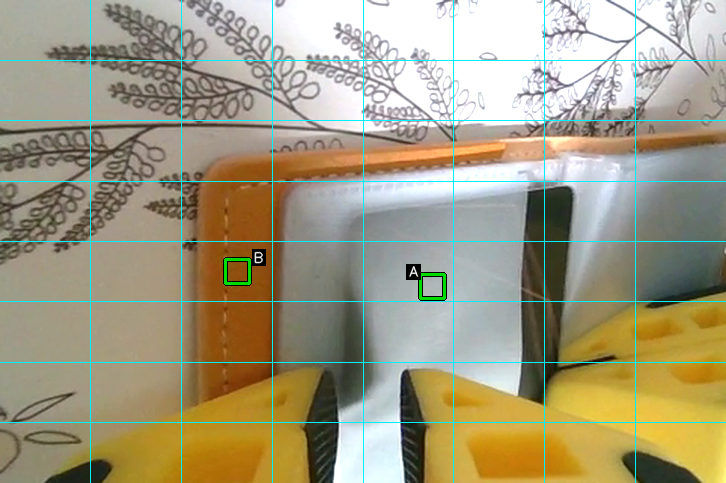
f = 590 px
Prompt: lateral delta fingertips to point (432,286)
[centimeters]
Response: 1.2 to the right

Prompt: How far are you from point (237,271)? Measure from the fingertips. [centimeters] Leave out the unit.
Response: 3.0

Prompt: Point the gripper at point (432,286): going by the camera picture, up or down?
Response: up

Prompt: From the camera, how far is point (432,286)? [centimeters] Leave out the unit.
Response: 10.2

